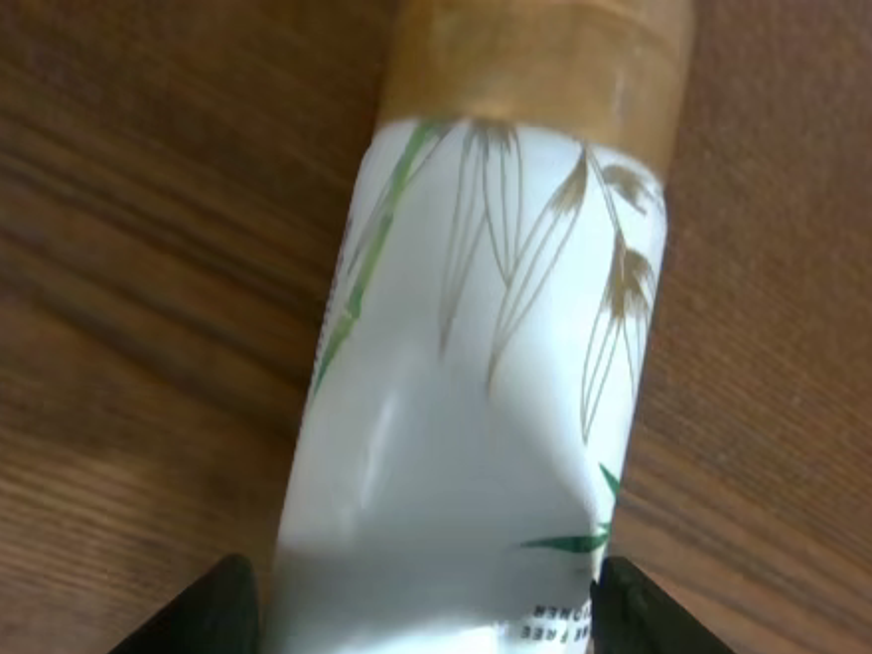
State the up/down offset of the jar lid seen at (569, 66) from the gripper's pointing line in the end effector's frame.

Up 0.071 meters.

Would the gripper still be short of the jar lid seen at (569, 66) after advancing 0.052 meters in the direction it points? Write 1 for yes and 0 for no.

0

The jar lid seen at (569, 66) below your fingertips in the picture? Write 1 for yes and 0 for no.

0.

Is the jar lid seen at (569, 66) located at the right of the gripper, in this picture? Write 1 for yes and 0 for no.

1

